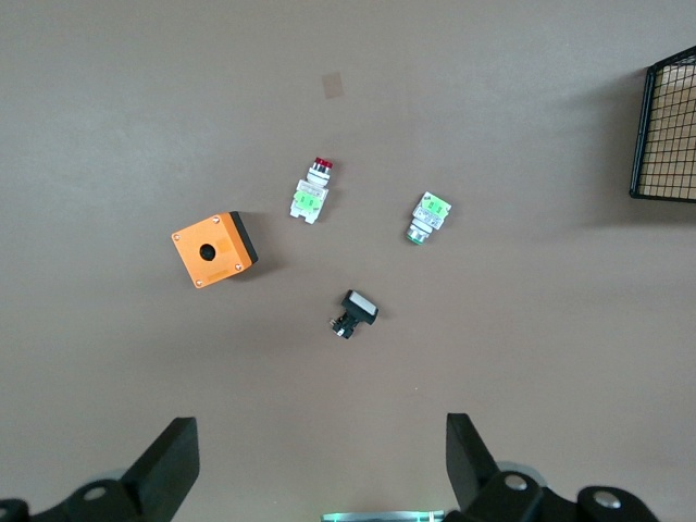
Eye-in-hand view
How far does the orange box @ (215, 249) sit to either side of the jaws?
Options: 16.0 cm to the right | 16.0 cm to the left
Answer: 16.0 cm to the left
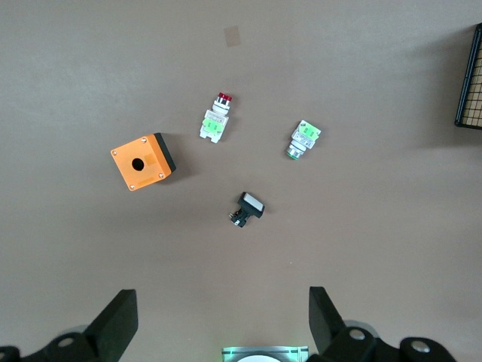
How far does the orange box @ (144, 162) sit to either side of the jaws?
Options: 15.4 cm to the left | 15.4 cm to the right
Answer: 15.4 cm to the left
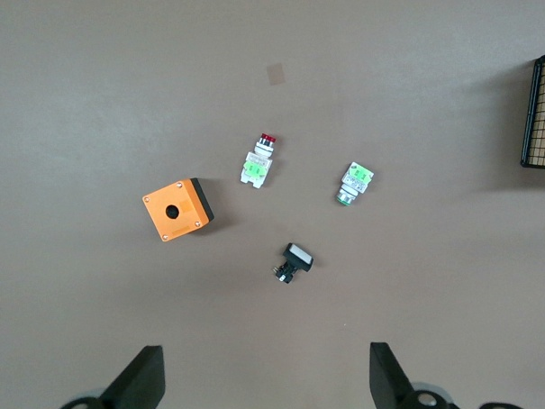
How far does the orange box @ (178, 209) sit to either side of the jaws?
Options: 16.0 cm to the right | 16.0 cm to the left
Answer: 16.0 cm to the left
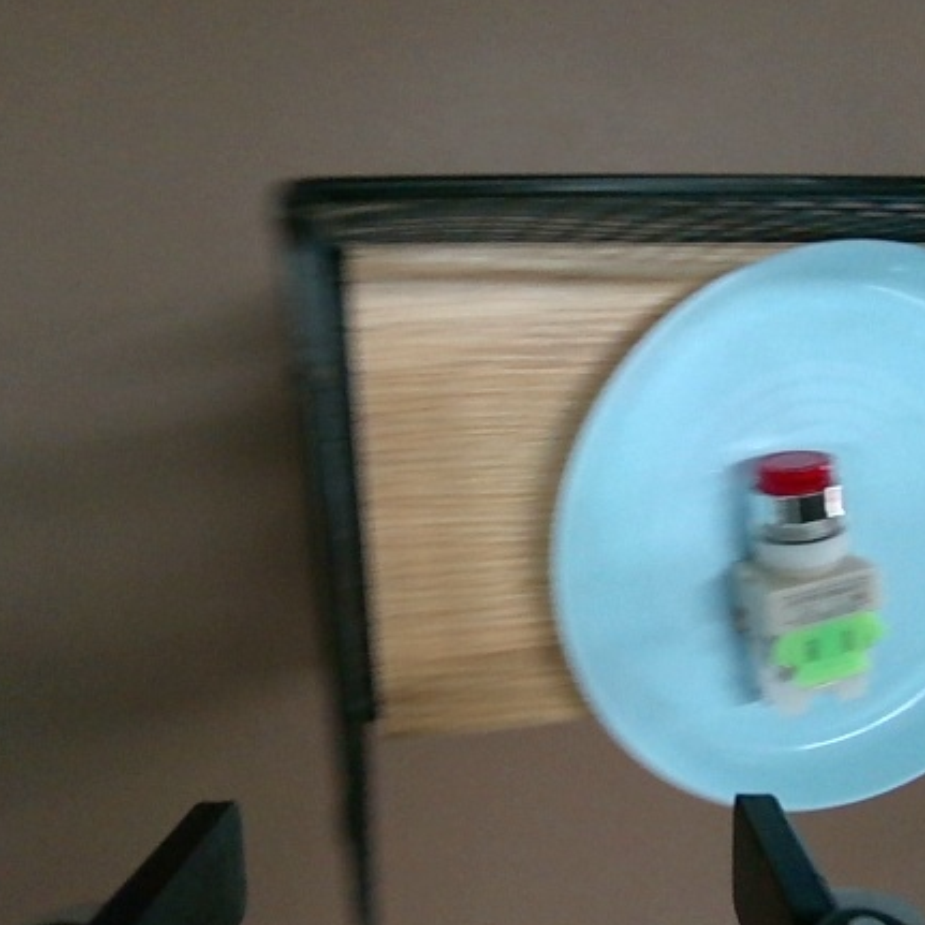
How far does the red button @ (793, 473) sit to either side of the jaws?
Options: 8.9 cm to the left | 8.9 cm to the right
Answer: 8.9 cm to the right
